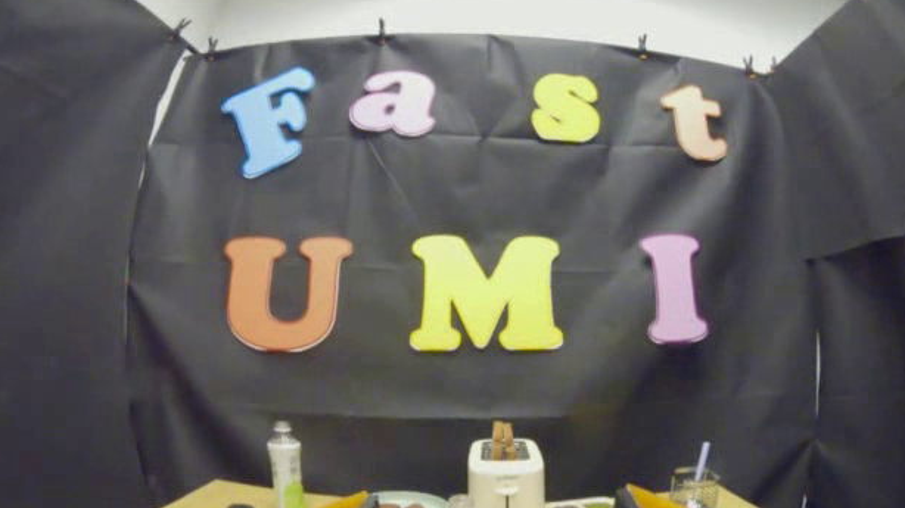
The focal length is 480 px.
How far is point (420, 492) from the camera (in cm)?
97.0
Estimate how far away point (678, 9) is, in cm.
131.9
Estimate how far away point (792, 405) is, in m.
1.080
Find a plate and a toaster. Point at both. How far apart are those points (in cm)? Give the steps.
Plate: pixel (428, 501), depth ≈ 86.3 cm
Toaster: pixel (507, 457), depth ≈ 76.6 cm
Offset across the image ≈ 21.8 cm
Depth offset = 86.3 - 76.6 = 9.7 cm
Distance = √(offset across the image² + depth offset²) = √(21.8² + 9.7²) = 23.9 cm
